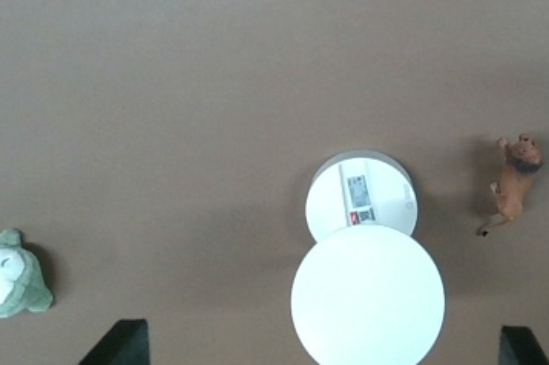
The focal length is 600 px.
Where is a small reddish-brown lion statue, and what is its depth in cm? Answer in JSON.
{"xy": [522, 155], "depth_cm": 58.7}
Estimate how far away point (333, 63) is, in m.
0.627
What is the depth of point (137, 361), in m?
0.146
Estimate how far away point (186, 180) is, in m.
0.652
